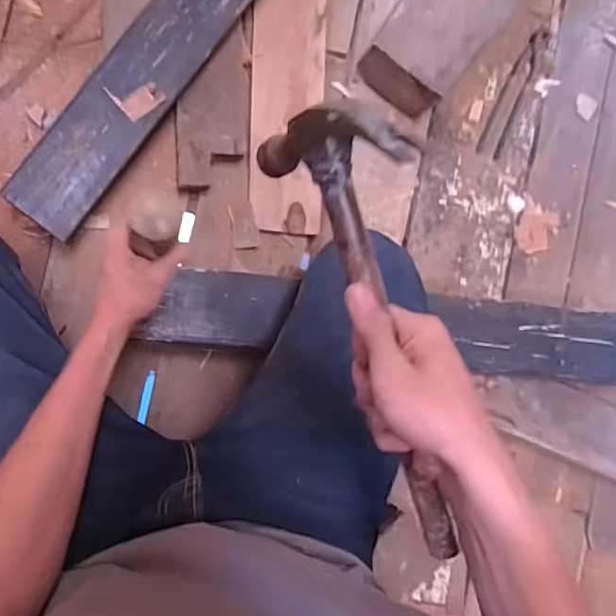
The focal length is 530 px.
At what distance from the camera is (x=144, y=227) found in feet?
1.362

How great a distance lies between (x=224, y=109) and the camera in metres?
0.769

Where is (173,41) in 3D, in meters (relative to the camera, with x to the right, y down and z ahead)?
(-0.182, -0.350, 0.689)

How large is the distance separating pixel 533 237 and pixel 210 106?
0.549m

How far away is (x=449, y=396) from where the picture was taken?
1.089 ft

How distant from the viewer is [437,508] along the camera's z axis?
378 millimetres

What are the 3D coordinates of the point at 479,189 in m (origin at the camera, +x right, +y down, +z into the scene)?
(0.252, -0.183, 0.921)

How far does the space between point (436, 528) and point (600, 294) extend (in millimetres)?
724

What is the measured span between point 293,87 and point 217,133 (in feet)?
0.461

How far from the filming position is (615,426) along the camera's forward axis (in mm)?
899

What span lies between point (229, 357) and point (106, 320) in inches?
13.73

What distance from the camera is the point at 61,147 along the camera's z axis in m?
0.635

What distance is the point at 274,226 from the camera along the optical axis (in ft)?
2.625

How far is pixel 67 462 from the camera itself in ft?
1.242

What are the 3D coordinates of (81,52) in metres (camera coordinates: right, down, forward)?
(-0.331, -0.370, 0.728)

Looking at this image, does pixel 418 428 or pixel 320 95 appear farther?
pixel 320 95

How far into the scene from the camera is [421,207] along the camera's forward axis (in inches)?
35.01

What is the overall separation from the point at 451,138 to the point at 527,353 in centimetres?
34.7

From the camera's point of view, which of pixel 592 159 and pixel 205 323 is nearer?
pixel 205 323

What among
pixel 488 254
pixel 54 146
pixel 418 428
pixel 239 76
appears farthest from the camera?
pixel 488 254

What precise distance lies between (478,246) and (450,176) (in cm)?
11.7

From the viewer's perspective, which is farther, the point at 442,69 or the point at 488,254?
the point at 488,254

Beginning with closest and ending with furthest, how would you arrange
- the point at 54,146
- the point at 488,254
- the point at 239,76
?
the point at 54,146 → the point at 239,76 → the point at 488,254
